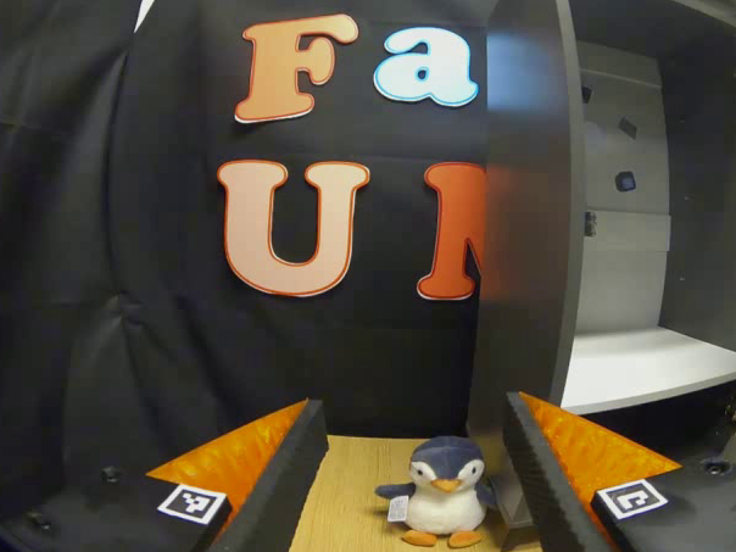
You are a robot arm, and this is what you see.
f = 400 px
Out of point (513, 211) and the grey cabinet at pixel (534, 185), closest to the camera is the grey cabinet at pixel (534, 185).
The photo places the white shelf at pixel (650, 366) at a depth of 39.5 cm.
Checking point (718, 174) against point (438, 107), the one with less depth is point (718, 174).
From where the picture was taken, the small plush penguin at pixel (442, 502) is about 45.2 cm away.
